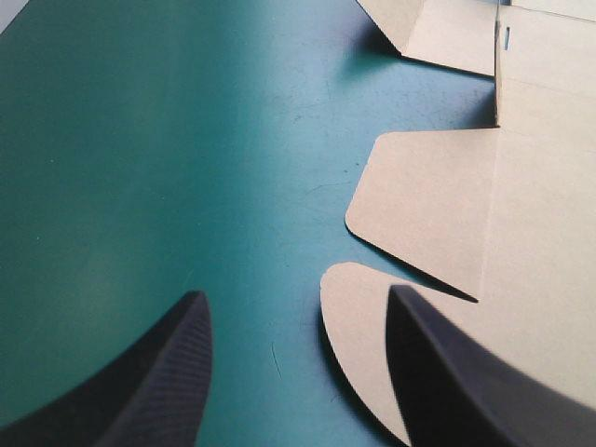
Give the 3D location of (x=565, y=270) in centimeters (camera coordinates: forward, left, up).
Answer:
(31.5, -18.3, -4.7)

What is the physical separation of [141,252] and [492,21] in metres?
0.481

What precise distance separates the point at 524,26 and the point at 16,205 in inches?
21.94

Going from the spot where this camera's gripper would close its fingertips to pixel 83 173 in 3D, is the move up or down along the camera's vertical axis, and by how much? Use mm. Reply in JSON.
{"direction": "up", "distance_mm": 53}

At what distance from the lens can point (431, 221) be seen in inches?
13.44

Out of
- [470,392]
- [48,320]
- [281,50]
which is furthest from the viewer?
[281,50]

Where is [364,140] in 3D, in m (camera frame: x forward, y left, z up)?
(0.404, -0.061, 0.054)

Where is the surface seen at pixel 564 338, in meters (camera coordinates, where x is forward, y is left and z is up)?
(0.281, -0.163, -0.083)

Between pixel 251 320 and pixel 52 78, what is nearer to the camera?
pixel 251 320

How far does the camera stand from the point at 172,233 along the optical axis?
1.083 feet

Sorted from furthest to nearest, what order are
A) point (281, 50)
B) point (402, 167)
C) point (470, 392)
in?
point (281, 50)
point (402, 167)
point (470, 392)

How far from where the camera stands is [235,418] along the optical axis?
247mm

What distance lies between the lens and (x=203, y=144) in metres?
0.395

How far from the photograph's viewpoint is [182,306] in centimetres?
10.6

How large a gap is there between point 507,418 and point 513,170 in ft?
1.166

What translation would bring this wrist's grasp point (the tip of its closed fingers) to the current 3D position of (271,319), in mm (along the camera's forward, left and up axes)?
(166, 16, -42)

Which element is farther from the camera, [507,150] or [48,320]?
[507,150]

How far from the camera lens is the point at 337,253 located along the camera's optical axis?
32.1cm

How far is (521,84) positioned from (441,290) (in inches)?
10.75

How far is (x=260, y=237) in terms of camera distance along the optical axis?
0.330 m

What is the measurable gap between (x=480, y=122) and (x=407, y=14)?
0.192 meters

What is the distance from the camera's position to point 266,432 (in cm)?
24.3

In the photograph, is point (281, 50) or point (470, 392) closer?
point (470, 392)

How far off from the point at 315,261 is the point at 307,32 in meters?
0.319

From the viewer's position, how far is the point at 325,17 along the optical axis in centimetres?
55.6

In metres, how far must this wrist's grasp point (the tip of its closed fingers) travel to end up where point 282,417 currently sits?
0.153

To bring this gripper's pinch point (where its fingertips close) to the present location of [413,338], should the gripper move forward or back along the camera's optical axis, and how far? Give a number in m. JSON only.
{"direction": "back", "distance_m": 0.025}
